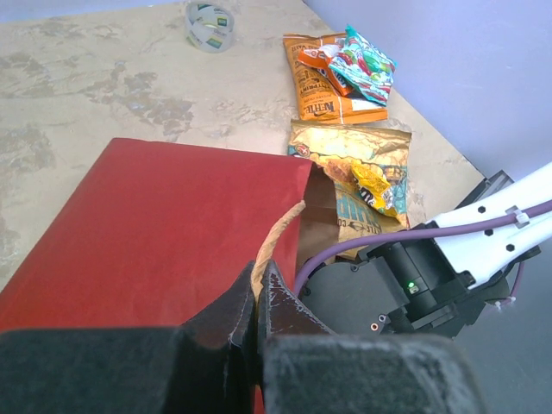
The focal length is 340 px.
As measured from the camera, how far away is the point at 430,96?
81.0 centimetres

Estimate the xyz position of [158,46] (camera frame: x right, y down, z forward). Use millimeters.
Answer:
(-231, -310, 630)

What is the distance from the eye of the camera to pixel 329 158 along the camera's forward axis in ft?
1.919

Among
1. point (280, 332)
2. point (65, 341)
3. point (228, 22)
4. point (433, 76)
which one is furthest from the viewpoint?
point (433, 76)

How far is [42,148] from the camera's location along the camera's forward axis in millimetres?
456

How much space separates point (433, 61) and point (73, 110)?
746mm

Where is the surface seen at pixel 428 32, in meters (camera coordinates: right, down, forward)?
(0.335, -0.402, 0.751)

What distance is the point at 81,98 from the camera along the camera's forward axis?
51.7cm

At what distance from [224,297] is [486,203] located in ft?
0.791

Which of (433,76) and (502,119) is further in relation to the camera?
(433,76)

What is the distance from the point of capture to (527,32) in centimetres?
62.7

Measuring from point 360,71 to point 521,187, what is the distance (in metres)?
0.458

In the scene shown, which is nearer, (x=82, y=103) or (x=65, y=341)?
(x=65, y=341)

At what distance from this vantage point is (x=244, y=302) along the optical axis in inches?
3.70

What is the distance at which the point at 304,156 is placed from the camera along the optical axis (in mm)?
581

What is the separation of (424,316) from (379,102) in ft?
1.541

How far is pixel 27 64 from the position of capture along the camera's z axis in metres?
0.516

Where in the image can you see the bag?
(164, 216)
